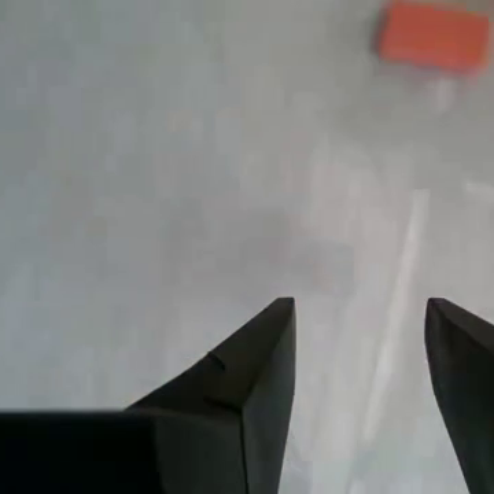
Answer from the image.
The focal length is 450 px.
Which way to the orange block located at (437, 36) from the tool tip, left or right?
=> The answer is right.
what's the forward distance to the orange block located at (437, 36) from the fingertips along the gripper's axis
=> Estimated 179 mm.
